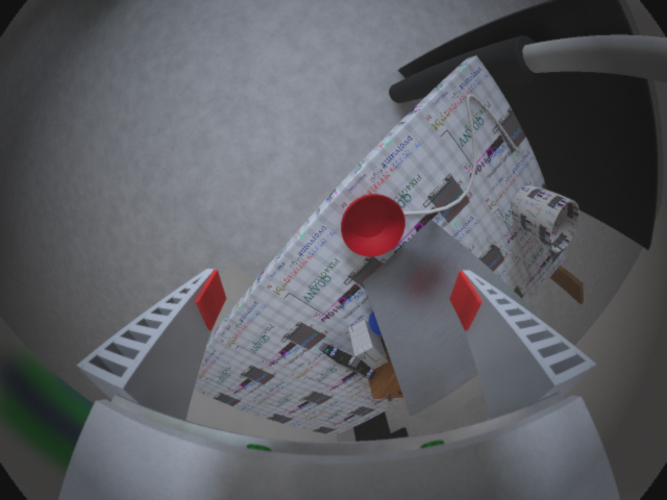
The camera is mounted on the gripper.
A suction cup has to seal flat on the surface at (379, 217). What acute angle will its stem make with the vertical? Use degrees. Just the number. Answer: 0
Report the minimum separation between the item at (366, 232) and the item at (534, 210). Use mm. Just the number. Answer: 243
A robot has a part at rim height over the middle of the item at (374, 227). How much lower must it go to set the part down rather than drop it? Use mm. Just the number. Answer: 30
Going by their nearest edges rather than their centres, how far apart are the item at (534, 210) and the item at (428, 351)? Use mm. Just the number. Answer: 152
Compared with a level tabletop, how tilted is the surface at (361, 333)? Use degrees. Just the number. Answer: 90
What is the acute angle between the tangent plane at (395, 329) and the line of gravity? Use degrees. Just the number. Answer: 0
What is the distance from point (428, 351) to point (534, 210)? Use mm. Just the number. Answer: 311
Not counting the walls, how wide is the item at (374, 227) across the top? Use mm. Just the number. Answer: 89
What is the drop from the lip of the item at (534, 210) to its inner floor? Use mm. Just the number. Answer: 101
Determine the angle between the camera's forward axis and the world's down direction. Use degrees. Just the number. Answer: 28
